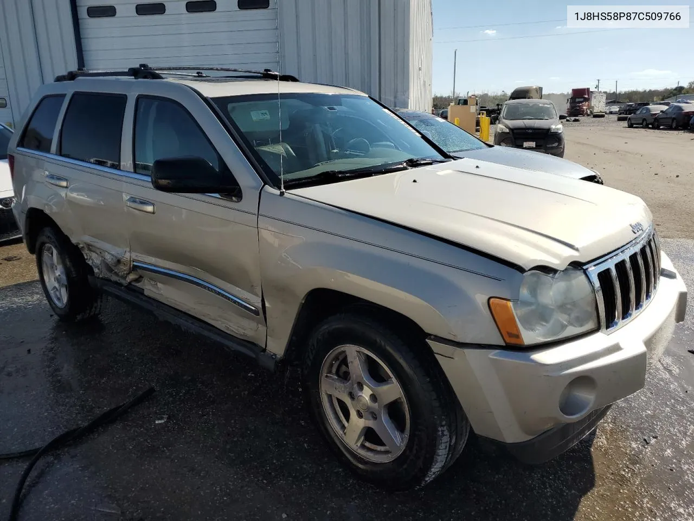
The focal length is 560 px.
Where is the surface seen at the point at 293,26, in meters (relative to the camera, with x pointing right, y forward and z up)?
(-0.82, 8.57, 3.61)

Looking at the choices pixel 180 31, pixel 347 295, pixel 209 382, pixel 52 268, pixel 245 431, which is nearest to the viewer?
pixel 347 295

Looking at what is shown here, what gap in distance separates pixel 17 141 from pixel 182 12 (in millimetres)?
5161

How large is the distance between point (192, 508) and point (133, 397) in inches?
45.1

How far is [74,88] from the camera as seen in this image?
410cm

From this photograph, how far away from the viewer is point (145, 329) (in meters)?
4.42

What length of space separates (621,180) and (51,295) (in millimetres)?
10778

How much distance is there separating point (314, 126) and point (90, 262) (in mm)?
1966

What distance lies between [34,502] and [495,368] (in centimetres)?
212

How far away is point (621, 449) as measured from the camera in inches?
111

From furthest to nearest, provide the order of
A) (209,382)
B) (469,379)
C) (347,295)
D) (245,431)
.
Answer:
(209,382) > (245,431) > (347,295) > (469,379)

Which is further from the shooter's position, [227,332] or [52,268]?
[52,268]

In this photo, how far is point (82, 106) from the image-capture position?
13.0 ft

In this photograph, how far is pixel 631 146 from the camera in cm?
2033

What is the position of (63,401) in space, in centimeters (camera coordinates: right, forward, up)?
(-171, 336, -85)

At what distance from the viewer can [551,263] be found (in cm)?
206

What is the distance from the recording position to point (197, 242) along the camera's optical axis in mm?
2984

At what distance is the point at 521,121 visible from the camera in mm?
13438

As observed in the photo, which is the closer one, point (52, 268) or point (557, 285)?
point (557, 285)

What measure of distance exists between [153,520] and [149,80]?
2.50 metres

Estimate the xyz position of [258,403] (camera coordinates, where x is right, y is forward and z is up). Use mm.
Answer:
(-522, 3295, -847)

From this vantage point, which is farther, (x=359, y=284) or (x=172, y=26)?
(x=172, y=26)

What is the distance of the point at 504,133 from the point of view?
43.7ft
